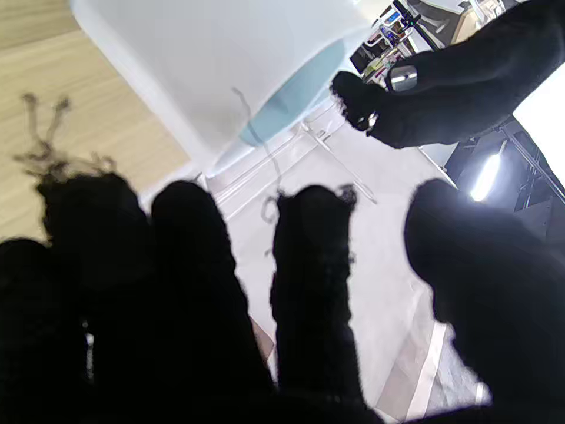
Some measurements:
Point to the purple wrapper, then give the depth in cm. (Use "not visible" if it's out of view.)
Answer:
not visible
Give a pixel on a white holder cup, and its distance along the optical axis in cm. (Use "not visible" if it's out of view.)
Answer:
(225, 65), 11.5 cm
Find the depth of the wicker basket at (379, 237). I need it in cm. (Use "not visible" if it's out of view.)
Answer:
not visible
